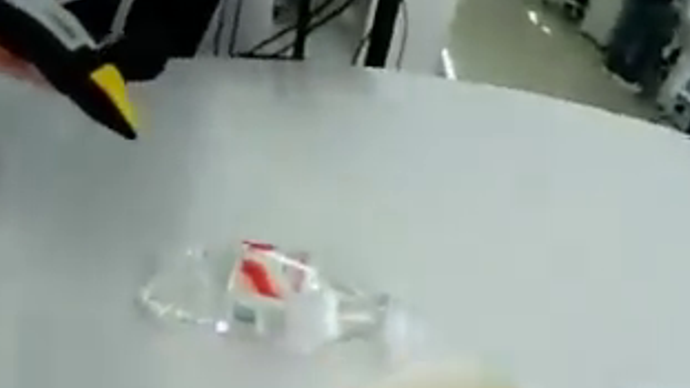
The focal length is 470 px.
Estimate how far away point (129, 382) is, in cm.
27.2
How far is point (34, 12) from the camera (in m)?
0.21
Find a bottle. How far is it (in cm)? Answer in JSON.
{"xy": [249, 289], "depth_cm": 27.2}
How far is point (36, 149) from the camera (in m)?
0.39
